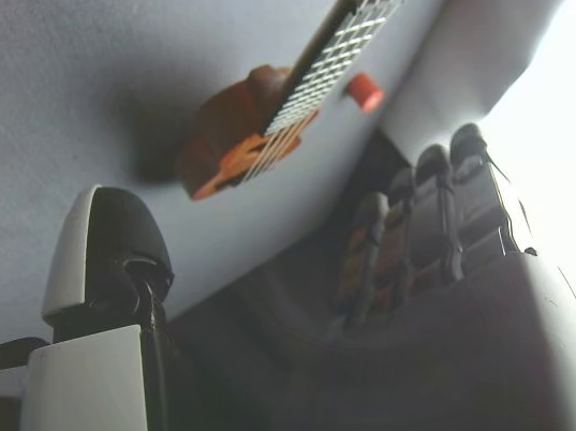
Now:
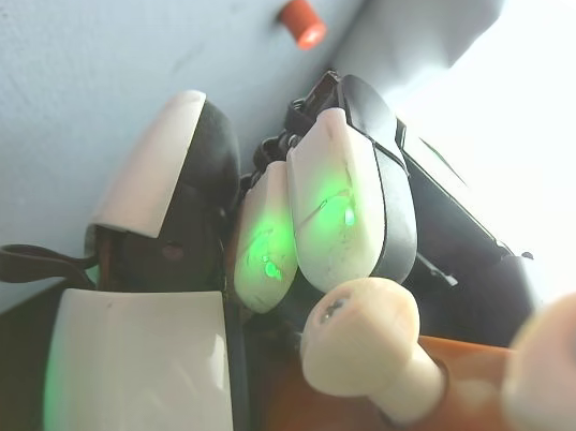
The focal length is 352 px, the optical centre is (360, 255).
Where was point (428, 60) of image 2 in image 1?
[467, 108]
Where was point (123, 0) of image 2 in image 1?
hidden
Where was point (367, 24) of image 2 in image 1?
[411, 87]
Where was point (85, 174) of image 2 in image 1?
[194, 228]
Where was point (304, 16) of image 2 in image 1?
[366, 87]
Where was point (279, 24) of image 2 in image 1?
[346, 95]
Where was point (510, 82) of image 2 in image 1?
[543, 115]
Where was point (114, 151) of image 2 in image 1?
[217, 208]
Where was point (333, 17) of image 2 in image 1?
[383, 86]
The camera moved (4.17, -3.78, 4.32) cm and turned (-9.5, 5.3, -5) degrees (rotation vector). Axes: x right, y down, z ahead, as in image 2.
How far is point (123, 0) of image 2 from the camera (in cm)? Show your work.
Match in image 1: hidden, so can't triangulate
Depth ≈ 21.3 cm
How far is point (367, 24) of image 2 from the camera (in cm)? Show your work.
Match in image 1: (411, 87)
Lens distortion: small
Without the rotation = (411, 87) rotated by (9.5, -5.3, 5) degrees = (400, 15)
Parallax in x = 400 - 367 = 33 px
Pixels from centre = 400 - 360 = 40 px
Depth = (focal length × move right - pixels from centre × move ahead) / parallax = (352 × 4.17 - 40 × 4.32) / 33 = (1467.84 - 172.8) / 33 = 1295.04 / 33 = 39.2 cm
